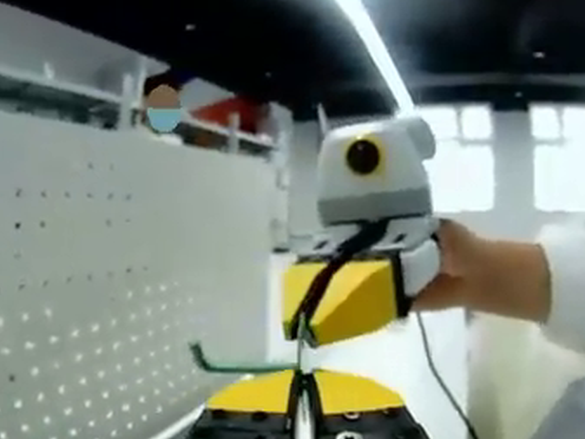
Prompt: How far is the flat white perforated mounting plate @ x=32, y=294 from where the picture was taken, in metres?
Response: 0.251 metres.

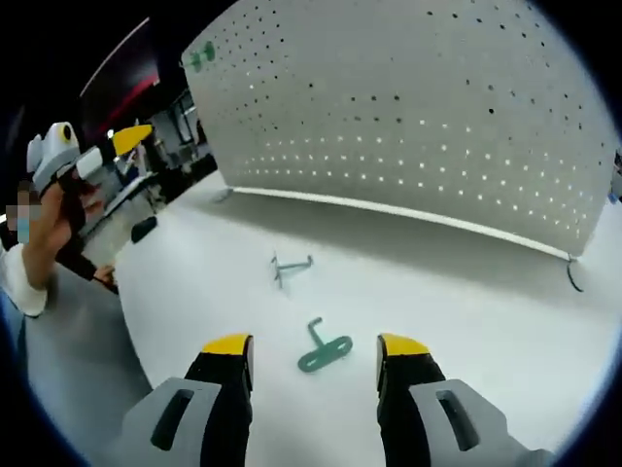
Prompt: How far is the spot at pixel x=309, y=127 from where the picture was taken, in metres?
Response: 0.244 metres.

